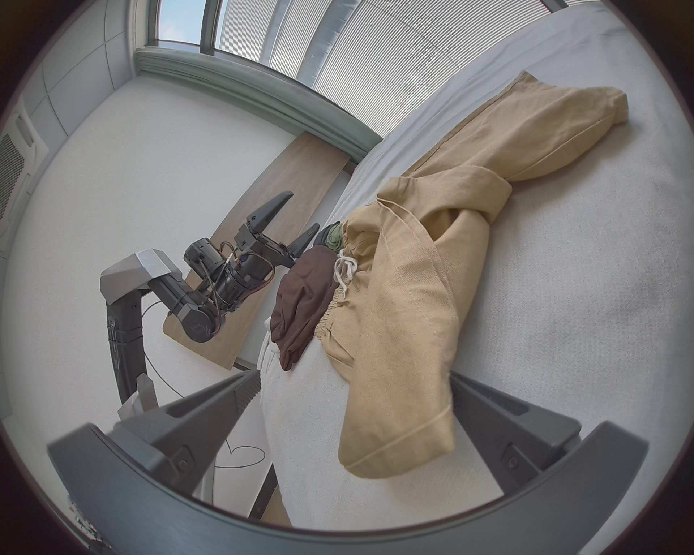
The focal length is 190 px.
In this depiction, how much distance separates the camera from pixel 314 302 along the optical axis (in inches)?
16.02

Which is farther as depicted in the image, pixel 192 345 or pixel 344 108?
pixel 344 108

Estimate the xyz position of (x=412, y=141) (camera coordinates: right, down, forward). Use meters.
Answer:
(0.186, -0.379, 0.431)

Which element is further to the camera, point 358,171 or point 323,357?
point 358,171

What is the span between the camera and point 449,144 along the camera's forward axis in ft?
0.828

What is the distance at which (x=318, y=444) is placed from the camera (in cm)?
18.2

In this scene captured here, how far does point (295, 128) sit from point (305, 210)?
70.1 centimetres

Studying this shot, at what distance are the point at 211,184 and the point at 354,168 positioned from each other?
954 mm

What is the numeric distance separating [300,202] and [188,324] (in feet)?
3.078

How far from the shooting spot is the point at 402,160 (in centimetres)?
43.4

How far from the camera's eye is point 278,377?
0.431 meters

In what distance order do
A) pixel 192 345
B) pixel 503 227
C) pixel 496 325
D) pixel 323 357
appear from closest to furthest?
pixel 496 325 → pixel 503 227 → pixel 323 357 → pixel 192 345

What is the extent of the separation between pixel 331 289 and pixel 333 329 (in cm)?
12.8

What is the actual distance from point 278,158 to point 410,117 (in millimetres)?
792

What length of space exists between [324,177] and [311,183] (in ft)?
0.341

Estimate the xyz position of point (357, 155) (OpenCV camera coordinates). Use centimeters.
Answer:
(8.0, -85.8, 117.2)

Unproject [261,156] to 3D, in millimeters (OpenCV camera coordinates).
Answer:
(-547, -786, 1027)

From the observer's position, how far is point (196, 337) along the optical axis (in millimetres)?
243

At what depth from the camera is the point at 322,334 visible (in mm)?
304

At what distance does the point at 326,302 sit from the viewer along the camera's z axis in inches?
15.13

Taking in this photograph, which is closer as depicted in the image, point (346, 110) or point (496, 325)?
point (496, 325)

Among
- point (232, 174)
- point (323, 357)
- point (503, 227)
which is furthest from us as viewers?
point (232, 174)

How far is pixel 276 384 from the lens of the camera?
0.415 meters
